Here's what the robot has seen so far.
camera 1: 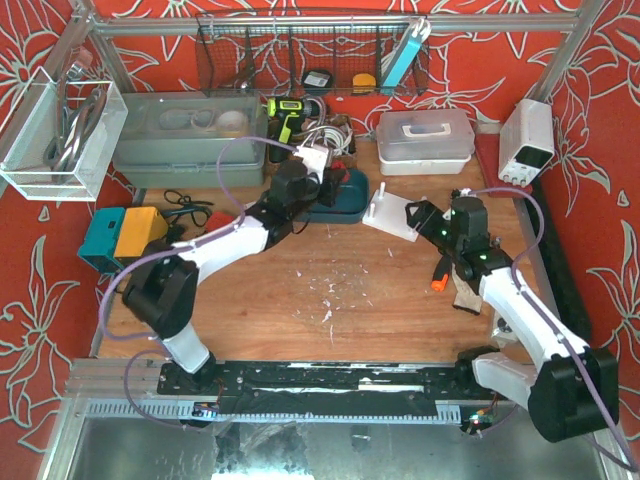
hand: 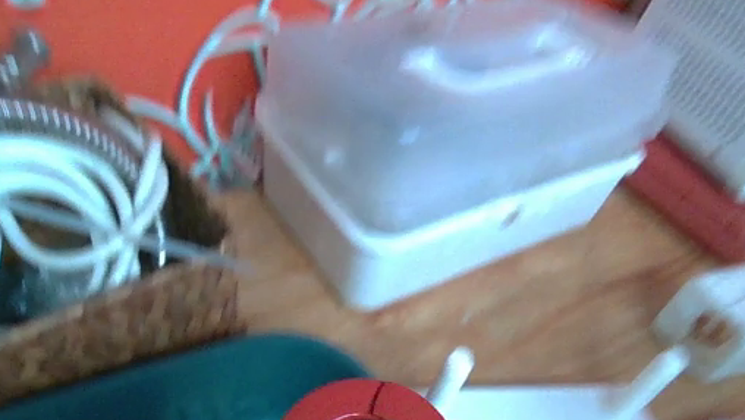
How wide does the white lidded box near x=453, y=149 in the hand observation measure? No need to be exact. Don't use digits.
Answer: nineteen centimetres
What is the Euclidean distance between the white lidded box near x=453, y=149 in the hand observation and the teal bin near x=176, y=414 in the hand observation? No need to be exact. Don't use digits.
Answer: twenty centimetres
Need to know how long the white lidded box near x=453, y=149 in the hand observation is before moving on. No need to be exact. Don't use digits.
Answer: twenty-nine centimetres
